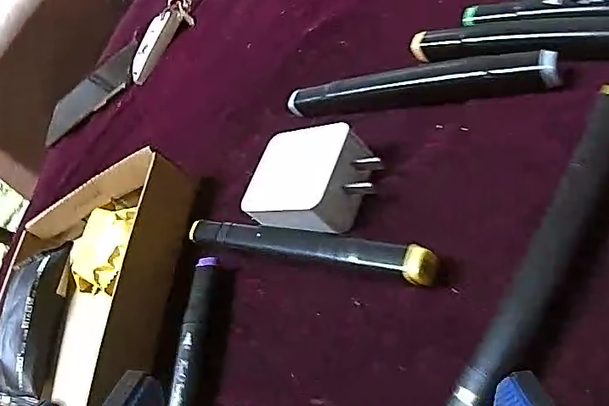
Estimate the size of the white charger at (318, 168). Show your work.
Real size ≈ 5.0 cm
Edges: (292, 227), (339, 122)
Apparent size = √((339 - 292)² + (227 - 122)²) = 115 px
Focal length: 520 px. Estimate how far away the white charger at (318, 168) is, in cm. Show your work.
Distance = focal length × real size / apparent size = 520 × 5.0 / 115 = 22.6 cm
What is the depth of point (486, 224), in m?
0.180
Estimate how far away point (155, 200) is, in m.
0.281
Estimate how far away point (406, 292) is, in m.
0.188
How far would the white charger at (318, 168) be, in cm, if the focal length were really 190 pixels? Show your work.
Distance = focal length × real size / apparent size = 190 × 5.0 / 115 = 8.3 cm
